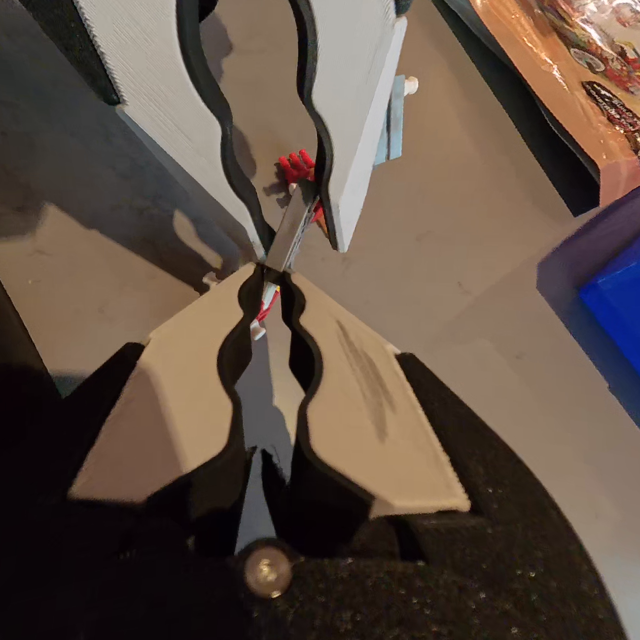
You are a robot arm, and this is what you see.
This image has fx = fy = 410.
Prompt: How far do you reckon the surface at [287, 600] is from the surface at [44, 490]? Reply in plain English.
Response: Around 1.6 in, point to point.

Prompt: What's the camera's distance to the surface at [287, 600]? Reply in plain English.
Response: I'd estimate 2.0 in.

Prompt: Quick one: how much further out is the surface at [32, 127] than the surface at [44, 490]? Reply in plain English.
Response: It's 4.1 in farther away.

